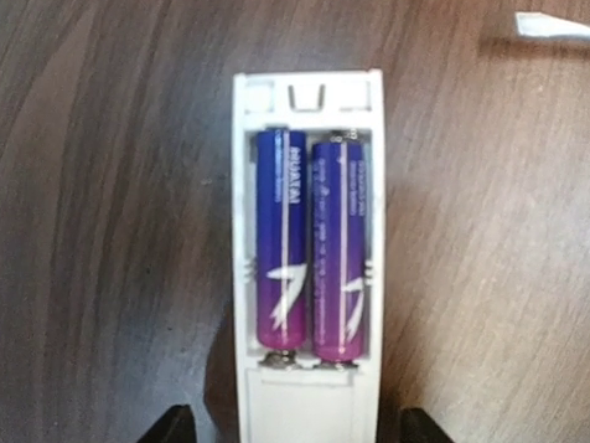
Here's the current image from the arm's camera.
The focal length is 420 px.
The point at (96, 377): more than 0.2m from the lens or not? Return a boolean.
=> false
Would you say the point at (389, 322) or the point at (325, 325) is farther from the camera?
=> the point at (389, 322)
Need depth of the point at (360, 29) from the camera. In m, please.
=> 0.096m
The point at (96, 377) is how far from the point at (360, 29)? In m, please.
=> 0.122m
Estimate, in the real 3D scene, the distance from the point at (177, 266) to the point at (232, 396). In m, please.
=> 0.038m
